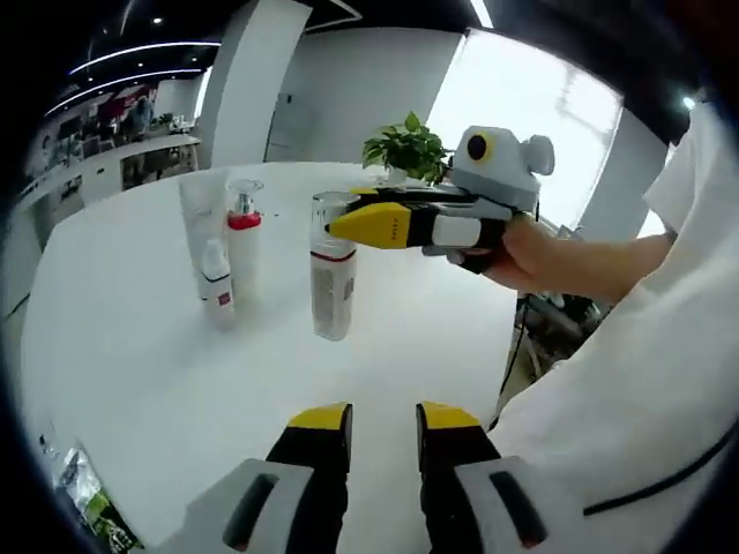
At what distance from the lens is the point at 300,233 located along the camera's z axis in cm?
49.2

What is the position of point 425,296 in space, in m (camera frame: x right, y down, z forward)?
(0.085, 0.007, 0.451)

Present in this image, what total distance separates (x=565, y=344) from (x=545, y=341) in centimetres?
15.9

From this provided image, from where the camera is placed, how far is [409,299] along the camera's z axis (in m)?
0.427

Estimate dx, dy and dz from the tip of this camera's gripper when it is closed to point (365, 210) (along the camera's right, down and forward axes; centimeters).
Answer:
(-0.6, -9.9, 1.5)

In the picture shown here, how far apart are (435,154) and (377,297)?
2.538 ft

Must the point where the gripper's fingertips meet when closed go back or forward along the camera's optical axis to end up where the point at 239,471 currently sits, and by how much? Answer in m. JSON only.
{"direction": "back", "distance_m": 0.075}

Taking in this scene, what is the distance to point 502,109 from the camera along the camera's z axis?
1.554 meters

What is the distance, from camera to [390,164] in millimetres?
926

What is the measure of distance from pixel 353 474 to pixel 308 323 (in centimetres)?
19.7

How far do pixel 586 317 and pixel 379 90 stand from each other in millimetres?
2789

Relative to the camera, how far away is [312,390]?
240mm

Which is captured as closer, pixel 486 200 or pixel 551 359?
pixel 486 200

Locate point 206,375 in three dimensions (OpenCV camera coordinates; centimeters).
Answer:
(-18.8, 9.0, 20.3)

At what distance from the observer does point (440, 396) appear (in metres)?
0.283

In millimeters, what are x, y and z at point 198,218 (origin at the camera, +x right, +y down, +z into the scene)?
(-181, -73, 185)

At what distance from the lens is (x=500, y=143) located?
0.147 meters

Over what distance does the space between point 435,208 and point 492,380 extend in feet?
0.964

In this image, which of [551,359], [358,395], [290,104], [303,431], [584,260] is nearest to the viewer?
[303,431]

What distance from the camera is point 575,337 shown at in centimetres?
122.6

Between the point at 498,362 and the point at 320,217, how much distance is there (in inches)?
14.12

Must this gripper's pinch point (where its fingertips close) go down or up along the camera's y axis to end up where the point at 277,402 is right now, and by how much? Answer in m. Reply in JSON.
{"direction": "down", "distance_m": 0.062}

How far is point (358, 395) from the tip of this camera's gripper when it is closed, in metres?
0.146

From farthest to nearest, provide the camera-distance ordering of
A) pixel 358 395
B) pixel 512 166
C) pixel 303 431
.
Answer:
1. pixel 358 395
2. pixel 512 166
3. pixel 303 431

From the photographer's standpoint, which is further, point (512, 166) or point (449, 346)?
point (449, 346)

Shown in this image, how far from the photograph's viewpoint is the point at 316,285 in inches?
6.95

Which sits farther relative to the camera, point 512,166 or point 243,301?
point 243,301
